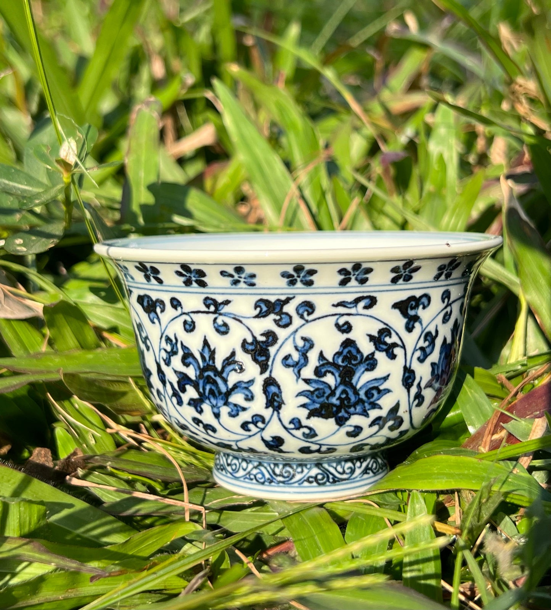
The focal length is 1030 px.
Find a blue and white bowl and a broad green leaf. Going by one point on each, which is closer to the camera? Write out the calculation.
Blue and white bowl: pixel (299, 347), depth ≈ 20.8 cm
Broad green leaf: pixel (296, 143), depth ≈ 32.2 cm
Comparison: 20.8 < 32.2
Answer: blue and white bowl
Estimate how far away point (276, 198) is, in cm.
30.5
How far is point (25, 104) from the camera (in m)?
0.33
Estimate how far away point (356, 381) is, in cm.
21.1
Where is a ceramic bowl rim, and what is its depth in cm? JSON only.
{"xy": [298, 249], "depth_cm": 23.0}
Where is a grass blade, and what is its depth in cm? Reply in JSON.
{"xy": [259, 162], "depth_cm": 30.9}
